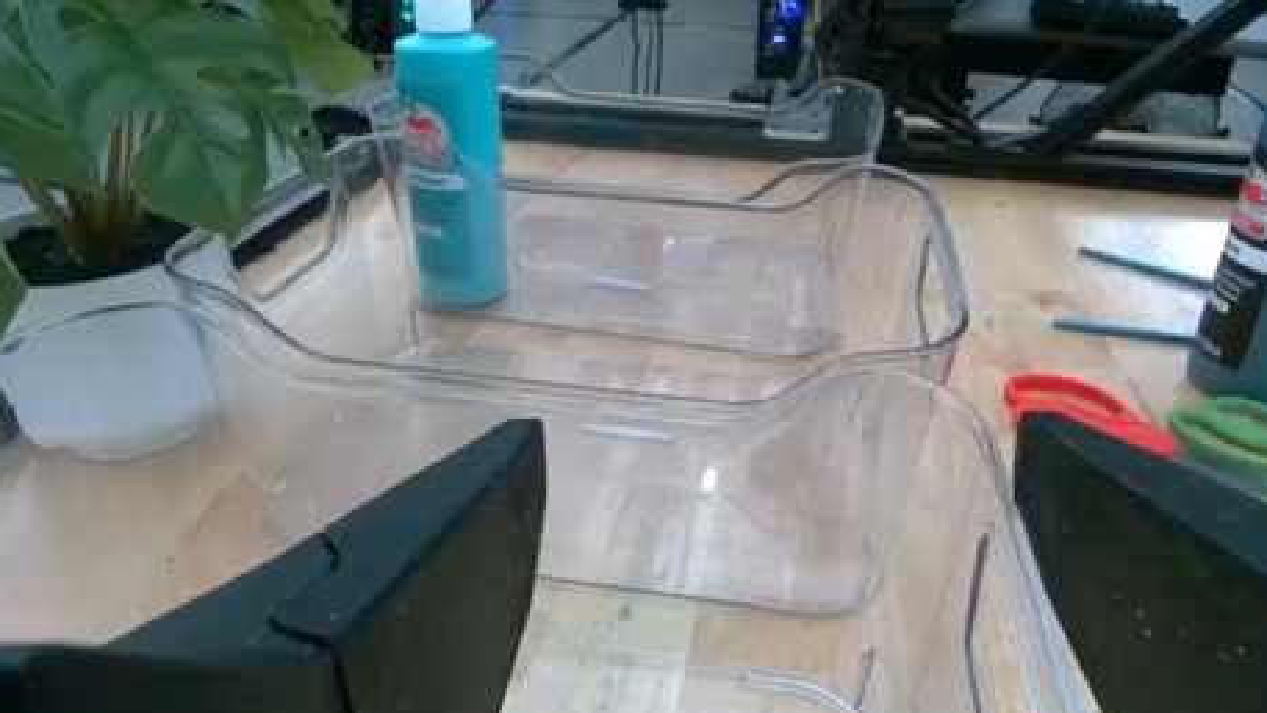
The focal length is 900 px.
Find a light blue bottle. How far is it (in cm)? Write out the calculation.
Location: (447, 56)
Edge pixels: (404, 145), (501, 138)
Apparent size = √((501 − 404)² + (145 − 138)²) = 97 px
True size ≈ 4.6 cm
Depth = focal length × true size / apparent size = 900 × 4.6 / 97 = 42.7 cm
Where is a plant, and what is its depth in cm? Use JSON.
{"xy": [109, 87], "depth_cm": 25.6}
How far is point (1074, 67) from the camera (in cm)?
101.9
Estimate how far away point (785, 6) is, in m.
1.170
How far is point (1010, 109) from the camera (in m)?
1.004
